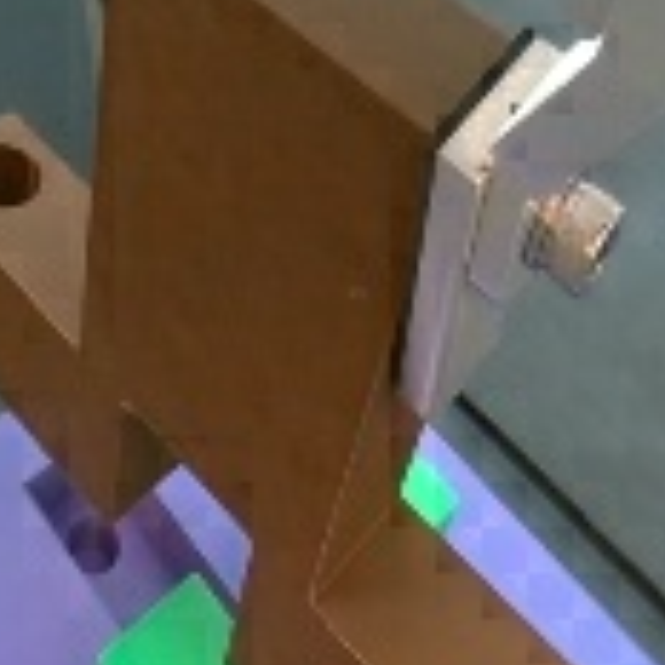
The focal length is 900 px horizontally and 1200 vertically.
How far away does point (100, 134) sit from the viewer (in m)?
0.152

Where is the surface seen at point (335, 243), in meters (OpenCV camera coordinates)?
(0.000, -0.009, 0.129)

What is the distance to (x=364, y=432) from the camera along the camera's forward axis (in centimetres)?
14.0

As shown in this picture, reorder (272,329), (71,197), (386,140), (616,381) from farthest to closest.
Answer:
(616,381) > (71,197) > (272,329) > (386,140)

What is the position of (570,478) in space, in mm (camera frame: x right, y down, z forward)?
(103, 49, 404)

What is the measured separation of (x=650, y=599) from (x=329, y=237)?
0.310 meters

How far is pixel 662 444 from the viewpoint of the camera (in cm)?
39.3

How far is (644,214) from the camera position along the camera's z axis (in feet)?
1.338

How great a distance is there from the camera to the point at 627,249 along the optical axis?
0.409 metres

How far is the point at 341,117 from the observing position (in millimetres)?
121

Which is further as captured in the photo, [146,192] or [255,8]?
[146,192]

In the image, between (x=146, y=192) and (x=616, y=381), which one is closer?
(x=146, y=192)

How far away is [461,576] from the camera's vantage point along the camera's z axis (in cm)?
17.1

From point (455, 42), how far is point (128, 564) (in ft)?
0.686

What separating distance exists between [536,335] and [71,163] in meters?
0.215

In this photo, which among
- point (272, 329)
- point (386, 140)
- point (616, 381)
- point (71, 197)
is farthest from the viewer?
point (616, 381)

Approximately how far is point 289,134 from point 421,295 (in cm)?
2.5

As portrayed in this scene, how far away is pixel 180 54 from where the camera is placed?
0.135 metres

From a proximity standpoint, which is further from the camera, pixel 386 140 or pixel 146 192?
pixel 146 192

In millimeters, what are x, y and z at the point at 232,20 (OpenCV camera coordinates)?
(-14, -33, 127)

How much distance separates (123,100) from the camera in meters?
0.146

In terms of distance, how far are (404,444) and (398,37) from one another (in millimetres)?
57

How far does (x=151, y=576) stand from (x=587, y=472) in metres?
0.202
